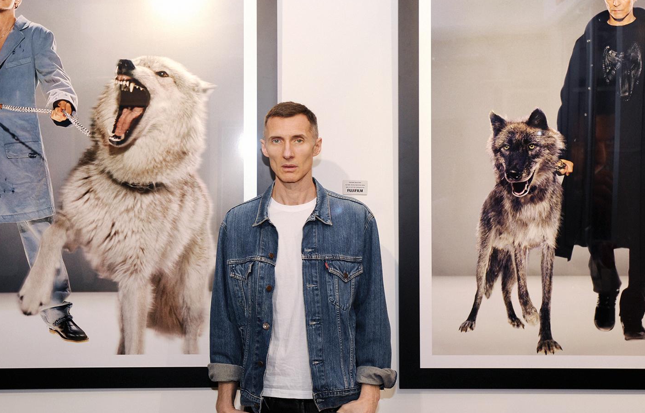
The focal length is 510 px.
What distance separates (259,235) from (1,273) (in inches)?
42.1

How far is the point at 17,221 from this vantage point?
1884 millimetres

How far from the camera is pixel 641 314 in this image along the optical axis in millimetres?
1981

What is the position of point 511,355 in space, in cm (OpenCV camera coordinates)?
(71, 56, 198)

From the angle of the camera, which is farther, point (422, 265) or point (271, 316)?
point (422, 265)

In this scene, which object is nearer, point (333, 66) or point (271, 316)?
point (271, 316)

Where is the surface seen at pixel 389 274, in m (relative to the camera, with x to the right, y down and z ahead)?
(0.26, 0.26, 2.00)

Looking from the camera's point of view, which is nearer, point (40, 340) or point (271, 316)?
point (271, 316)

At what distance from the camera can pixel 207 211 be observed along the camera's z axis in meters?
1.92

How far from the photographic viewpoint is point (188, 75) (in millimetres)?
1912

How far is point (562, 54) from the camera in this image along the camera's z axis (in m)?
1.95

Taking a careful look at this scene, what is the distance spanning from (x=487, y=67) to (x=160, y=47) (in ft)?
4.08

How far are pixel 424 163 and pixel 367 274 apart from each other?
559 mm

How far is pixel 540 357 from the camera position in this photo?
1.98 m

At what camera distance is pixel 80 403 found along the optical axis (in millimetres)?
1952

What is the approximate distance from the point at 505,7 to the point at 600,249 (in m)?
0.98

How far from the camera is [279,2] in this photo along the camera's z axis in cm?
195

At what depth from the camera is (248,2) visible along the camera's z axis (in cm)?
191

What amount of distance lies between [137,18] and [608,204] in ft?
6.27

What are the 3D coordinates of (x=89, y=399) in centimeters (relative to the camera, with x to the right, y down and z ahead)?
(-89, 74, 195)

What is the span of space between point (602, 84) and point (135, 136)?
1777 millimetres
